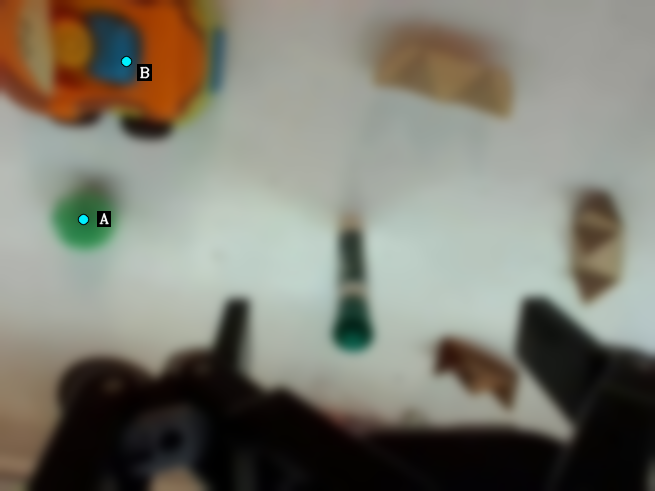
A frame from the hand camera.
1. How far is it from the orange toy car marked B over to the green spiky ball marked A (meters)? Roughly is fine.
0.11 m
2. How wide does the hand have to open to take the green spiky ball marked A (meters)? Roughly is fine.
0.04 m
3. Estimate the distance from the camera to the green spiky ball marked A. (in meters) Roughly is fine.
0.30 m
